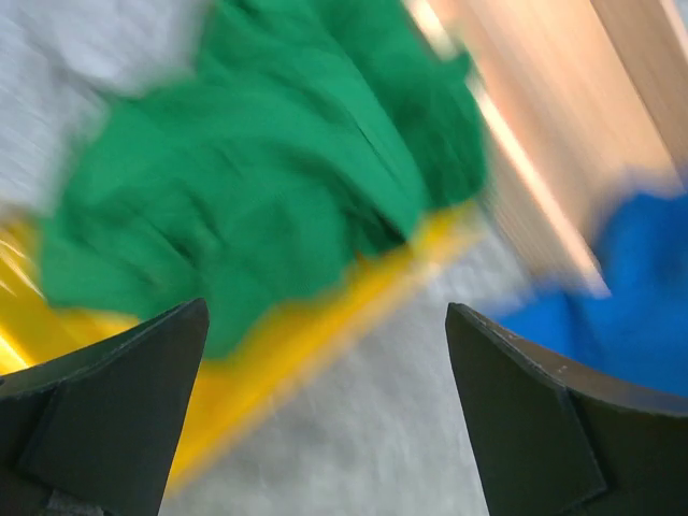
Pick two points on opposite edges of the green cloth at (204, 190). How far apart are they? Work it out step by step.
Physical size ≈ 23.1 cm
Opposite edges: (45, 293), (427, 47)
Size in pixels = sqrt((427 - 45)^2 + (293 - 47)^2) = 454 px
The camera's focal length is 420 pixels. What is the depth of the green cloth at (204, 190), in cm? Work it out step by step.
Depth = focal length * physical size / size in pixels = 420 * 23.1 / 454 = 21.4 cm
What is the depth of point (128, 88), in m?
0.198
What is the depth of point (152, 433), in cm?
10.8
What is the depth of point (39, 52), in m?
0.185
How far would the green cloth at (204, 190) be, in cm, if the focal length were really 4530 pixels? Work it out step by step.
Depth = focal length * physical size / size in pixels = 4530 * 23.1 / 454 = 230.5 cm
